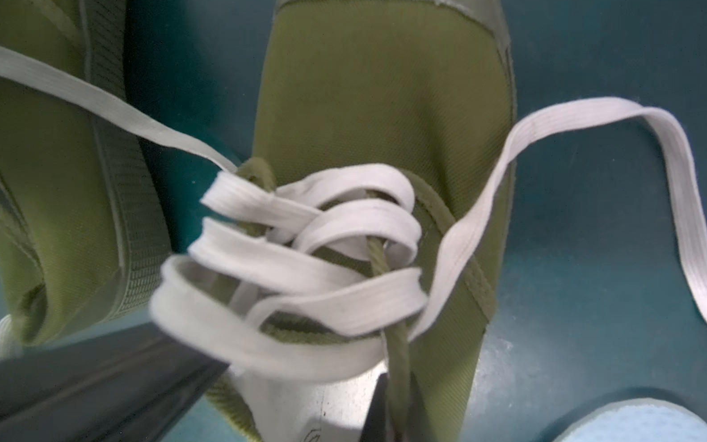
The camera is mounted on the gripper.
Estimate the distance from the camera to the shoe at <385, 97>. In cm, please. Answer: 11.8 centimeters
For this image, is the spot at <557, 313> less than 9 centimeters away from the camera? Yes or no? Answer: no
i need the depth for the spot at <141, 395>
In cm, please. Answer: 7.6 centimeters
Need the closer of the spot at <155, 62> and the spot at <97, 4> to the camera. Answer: the spot at <97, 4>
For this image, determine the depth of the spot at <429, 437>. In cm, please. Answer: 7.2 centimeters
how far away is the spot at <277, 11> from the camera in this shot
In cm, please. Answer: 12.6 centimeters
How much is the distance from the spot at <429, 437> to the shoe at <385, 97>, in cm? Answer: 10.5 centimeters
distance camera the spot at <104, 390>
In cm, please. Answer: 7.1 centimeters
